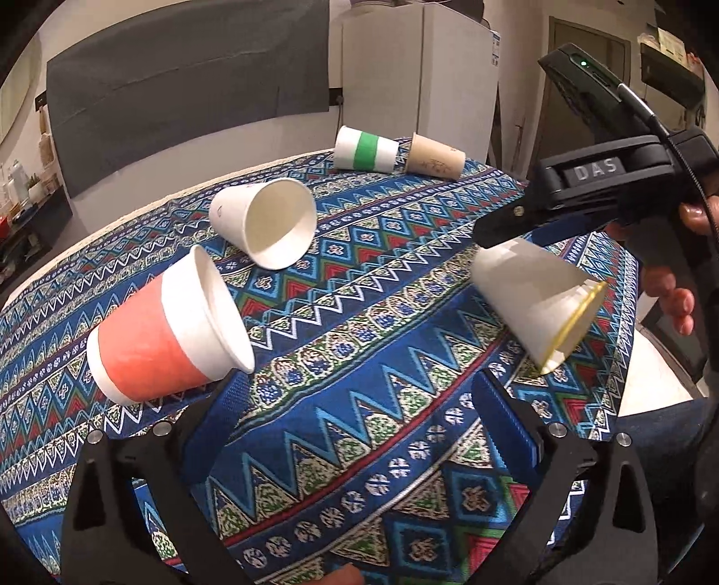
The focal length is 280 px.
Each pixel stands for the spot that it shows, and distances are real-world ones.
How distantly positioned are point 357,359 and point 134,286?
0.759 ft

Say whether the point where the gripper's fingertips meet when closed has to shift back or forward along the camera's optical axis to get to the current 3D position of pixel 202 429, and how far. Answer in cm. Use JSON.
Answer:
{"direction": "back", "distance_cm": 6.2}

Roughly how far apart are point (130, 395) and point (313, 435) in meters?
0.106

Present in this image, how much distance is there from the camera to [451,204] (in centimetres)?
33.3

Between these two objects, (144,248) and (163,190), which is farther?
(163,190)

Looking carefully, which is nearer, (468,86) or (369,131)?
(468,86)

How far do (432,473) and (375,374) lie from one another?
0.221 ft

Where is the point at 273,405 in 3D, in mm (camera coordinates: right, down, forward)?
(-47, 62, 141)

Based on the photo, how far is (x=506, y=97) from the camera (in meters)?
1.458

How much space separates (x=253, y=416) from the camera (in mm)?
134

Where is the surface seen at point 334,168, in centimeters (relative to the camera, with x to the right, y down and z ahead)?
(-4.0, -20.4, 41.9)

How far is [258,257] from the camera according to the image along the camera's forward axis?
0.218m

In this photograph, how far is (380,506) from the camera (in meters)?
0.102

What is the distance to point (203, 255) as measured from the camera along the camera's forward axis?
146mm

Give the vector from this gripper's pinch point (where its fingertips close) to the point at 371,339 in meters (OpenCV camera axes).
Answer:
(0.009, -0.005, 0.047)

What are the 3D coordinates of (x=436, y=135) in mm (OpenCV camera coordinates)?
(276, -560, 840)

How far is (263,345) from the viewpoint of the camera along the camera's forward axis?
0.549ft

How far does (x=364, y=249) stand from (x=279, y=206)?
0.280ft

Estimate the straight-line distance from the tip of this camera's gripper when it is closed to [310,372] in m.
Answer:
0.041

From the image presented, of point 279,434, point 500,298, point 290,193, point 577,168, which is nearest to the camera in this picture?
point 577,168

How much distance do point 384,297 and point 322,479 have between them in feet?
0.436

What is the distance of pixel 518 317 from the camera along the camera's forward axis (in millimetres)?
153

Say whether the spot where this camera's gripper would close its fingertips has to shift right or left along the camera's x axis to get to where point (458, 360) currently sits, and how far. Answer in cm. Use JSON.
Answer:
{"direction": "right", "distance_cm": 6.4}

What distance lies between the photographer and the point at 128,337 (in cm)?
10.1

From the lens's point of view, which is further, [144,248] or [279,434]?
[144,248]

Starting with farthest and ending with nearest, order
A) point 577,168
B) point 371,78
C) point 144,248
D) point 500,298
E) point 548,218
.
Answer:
1. point 371,78
2. point 144,248
3. point 500,298
4. point 548,218
5. point 577,168

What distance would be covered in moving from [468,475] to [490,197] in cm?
37.8
